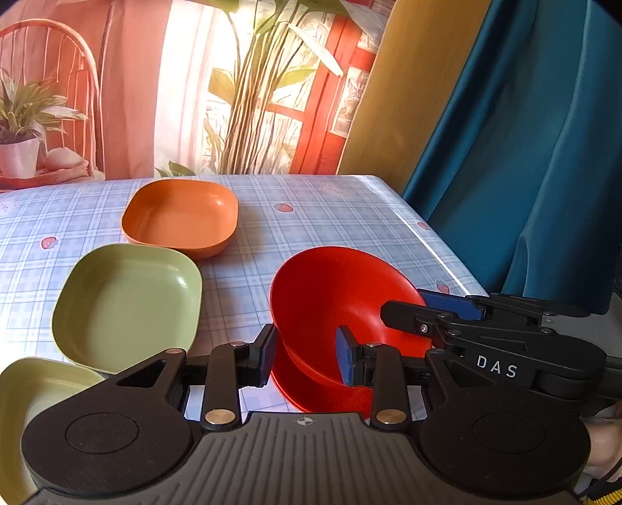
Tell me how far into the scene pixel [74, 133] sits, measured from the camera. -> around 36.4 centimeters
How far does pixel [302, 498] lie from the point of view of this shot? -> around 3.7 centimeters
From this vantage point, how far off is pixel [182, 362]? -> around 8.2 centimeters
